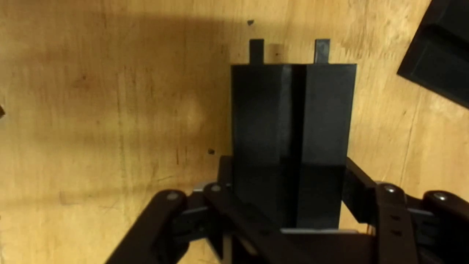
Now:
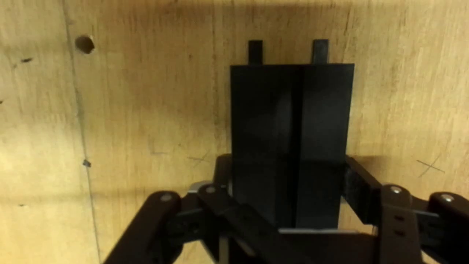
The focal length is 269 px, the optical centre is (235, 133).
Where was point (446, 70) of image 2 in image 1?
hidden
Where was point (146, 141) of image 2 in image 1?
[56, 194]
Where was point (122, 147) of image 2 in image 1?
[32, 200]
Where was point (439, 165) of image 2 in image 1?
hidden
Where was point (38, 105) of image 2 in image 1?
out of view
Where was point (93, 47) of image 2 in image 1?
[3, 114]
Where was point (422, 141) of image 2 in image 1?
hidden
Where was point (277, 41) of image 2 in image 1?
[173, 111]
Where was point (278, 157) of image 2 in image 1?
moved
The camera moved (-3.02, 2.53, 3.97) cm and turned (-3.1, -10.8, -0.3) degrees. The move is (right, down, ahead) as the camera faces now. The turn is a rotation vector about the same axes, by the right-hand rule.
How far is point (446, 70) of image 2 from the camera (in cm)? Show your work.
Match in image 1: hidden, so can't triangulate
Depth by eye ≈ 15.3 cm
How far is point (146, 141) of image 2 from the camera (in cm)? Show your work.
Match in image 1: (56, 194)
Lens distortion: small
With the camera's turn undone = (56, 194) rotated by (3.1, 10.8, 0.3) degrees = (123, 173)
Shift in y = 173 - 141 = 32 px
Pixels from centre = 173 - 133 = 40 px
Depth = (focal length * move down - pixels from centre * move ahead) / shift = (269 * 2.53 - 40 * 3.97) / 32 = (680.57 - 158.8) / 32 = 521.77 / 32 = 16.3 cm
